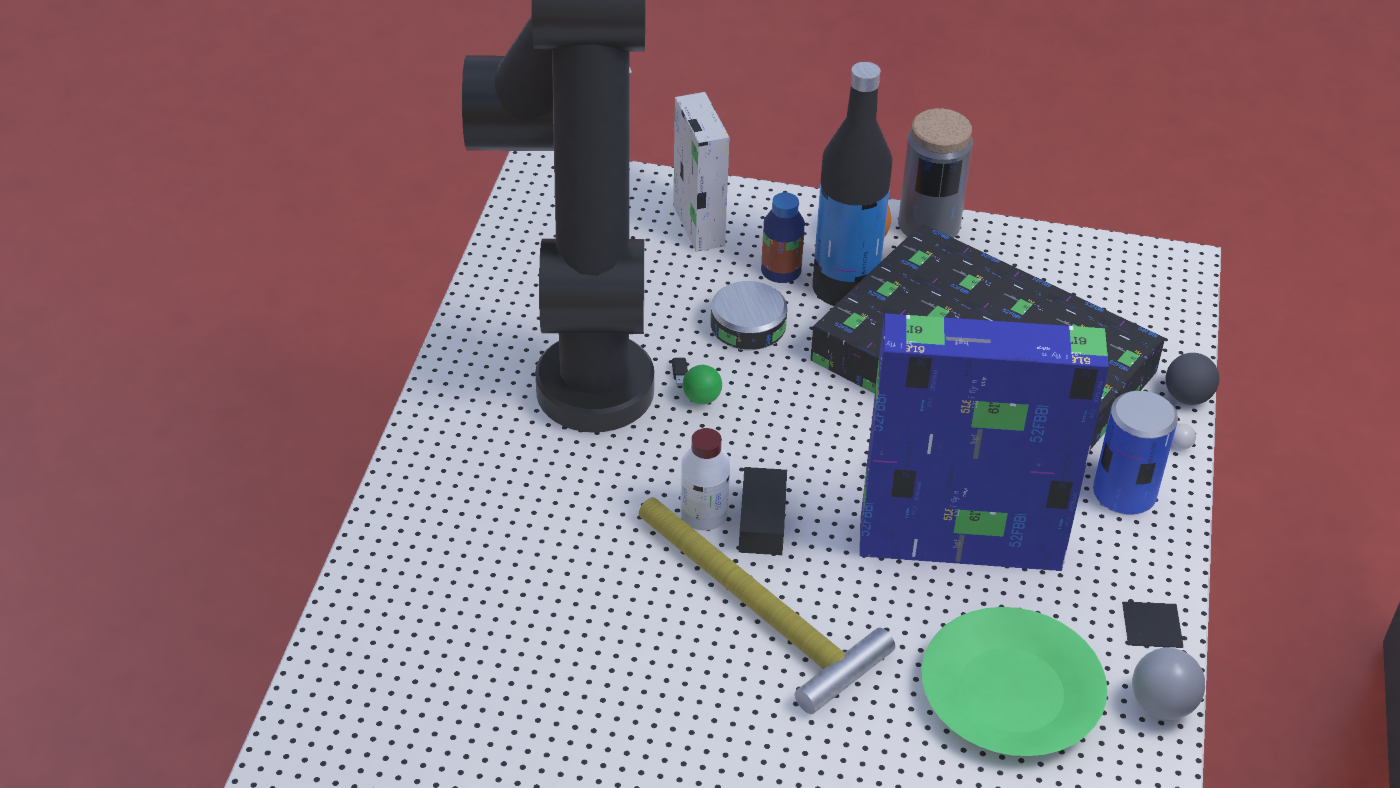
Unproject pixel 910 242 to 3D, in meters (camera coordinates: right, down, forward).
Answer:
(0.239, -0.172, 2.274)

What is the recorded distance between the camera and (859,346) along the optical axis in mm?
2149

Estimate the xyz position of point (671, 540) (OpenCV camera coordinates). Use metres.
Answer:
(-0.029, 0.147, 2.001)

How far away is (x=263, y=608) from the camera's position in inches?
109.87

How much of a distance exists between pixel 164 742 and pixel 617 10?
1.282 m

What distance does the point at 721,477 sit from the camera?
198.2cm

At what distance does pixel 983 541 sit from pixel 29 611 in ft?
4.792

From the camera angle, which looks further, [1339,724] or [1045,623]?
[1339,724]

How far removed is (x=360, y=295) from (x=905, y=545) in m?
1.507

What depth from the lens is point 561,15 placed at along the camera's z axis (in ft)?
6.113

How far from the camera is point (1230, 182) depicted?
11.523 ft

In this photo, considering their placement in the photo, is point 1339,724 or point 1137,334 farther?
point 1339,724

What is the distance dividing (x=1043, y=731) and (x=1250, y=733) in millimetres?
932

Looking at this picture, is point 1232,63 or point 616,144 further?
point 1232,63

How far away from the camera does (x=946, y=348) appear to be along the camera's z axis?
181.2cm

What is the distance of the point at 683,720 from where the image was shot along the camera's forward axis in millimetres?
1862

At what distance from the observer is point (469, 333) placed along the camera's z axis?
87.77 inches
